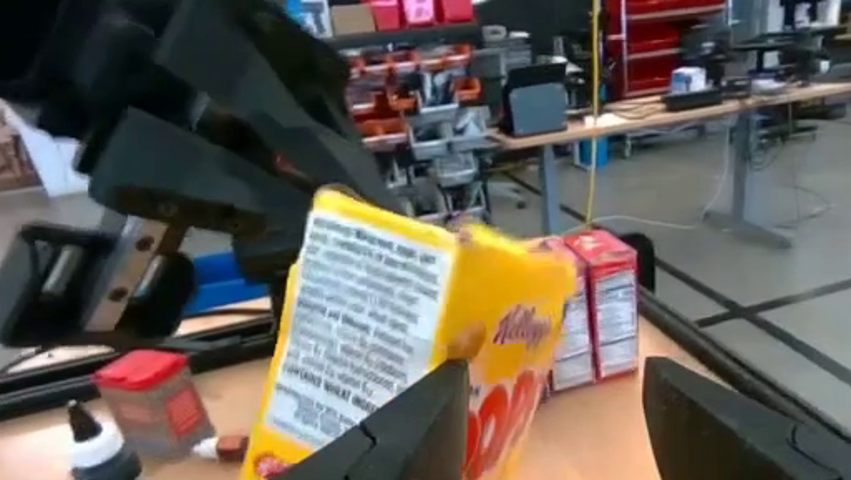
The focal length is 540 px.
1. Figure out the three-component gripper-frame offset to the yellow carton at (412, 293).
2.9 cm to the left, 1.6 cm up, 0.6 cm forward
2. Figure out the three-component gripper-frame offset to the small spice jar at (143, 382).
29.8 cm to the left, 16.5 cm down, 27.5 cm forward
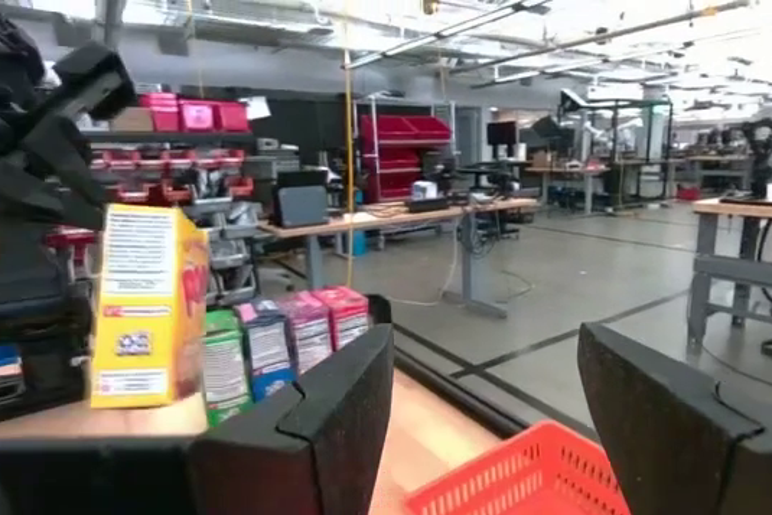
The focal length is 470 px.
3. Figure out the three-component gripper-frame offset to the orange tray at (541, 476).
7.3 cm to the right, 24.2 cm down, 19.9 cm forward
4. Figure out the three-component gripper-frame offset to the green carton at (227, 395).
20.8 cm to the left, 21.2 cm down, 26.4 cm forward
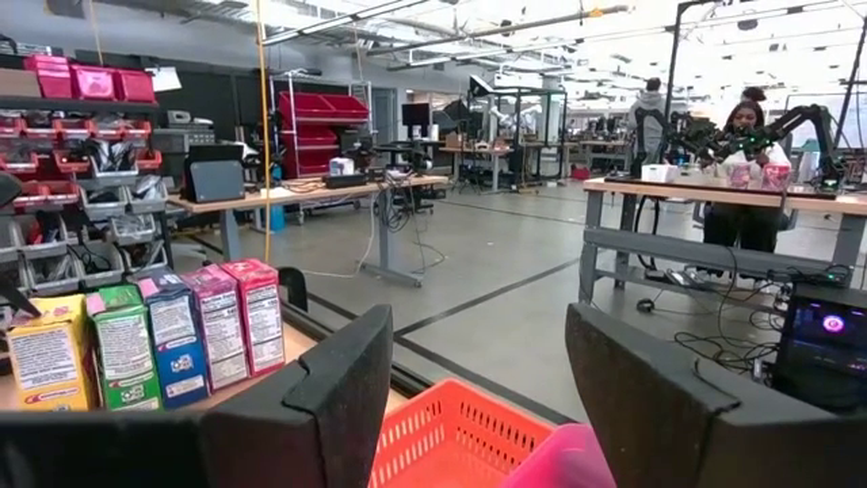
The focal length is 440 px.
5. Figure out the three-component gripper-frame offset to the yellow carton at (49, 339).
33.0 cm to the left, 14.1 cm down, 21.1 cm forward
